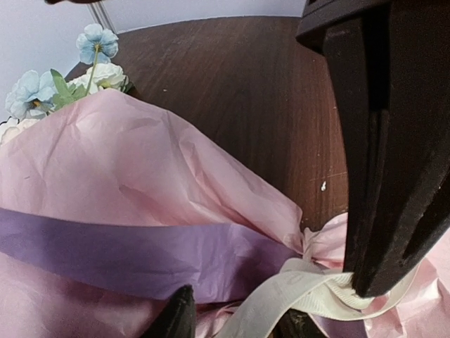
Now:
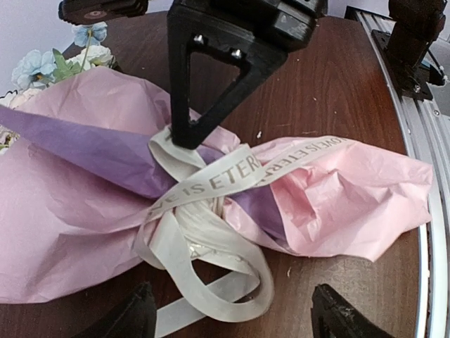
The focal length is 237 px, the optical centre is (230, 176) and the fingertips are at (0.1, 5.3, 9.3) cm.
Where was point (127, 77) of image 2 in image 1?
[145, 107]
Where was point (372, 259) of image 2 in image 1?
out of view
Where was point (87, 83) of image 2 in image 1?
[90, 114]
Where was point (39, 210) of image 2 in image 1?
out of view
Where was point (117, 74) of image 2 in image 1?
[132, 101]
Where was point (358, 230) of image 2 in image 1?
out of view
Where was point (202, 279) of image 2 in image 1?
out of view
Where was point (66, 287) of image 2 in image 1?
out of view
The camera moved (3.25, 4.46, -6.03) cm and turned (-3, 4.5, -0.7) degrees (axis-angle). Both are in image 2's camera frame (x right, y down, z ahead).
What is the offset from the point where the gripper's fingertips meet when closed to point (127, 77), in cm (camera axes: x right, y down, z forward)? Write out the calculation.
Same point in image 1: (145, 107)
Lens distortion: too large to triangulate
Depth ~ 23.8 cm
Right of the camera ~ -11.8 cm
Down from the camera ~ -11.3 cm
From the fingertips = (right, down, depth) - fingertips = (-11.8, -11.3, 23.8) - (0.1, 5.3, 9.3) = (-11.9, -16.6, 14.5) cm
Between the fingers? no
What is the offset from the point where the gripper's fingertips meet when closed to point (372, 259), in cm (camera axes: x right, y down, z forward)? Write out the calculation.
Same point in image 1: out of view, so can't triangulate
Depth ~ 9.3 cm
Right of the camera ~ 6.7 cm
Down from the camera ~ 3.9 cm
From the fingertips = (right, down, depth) - fingertips = (6.7, 3.9, 9.3) - (0.1, 5.3, 9.3) = (6.6, -1.4, 0.0) cm
Between the fingers? no
